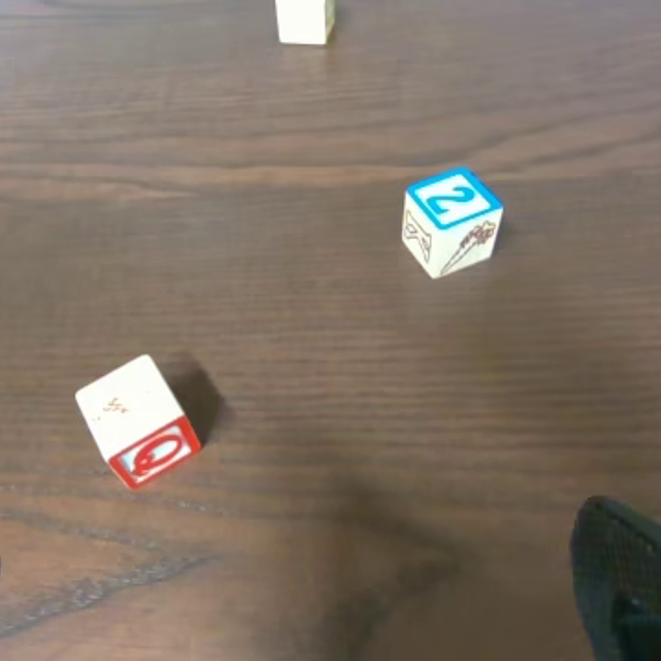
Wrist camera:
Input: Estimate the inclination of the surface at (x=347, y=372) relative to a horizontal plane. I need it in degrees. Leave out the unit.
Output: 0
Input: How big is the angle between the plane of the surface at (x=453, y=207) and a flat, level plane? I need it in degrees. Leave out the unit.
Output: 1
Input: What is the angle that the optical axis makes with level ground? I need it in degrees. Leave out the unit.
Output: 55
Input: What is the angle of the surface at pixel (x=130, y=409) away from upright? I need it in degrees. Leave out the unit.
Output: 89
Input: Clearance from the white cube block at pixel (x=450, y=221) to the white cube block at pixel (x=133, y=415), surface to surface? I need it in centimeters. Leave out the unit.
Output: 12
